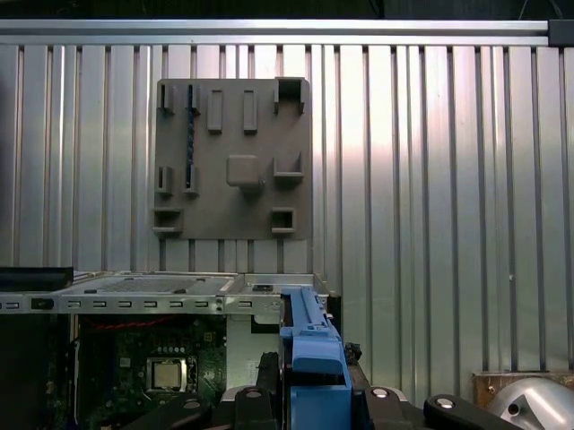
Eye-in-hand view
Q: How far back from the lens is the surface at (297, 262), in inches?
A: approximately 18.9 in
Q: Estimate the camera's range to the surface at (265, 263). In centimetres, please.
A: approximately 47.8 cm
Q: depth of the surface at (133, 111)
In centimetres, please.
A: approximately 48.4 cm
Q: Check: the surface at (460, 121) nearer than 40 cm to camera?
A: no
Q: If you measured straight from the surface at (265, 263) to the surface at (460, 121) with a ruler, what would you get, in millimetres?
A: approximately 336 mm
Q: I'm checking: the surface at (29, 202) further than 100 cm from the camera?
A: no
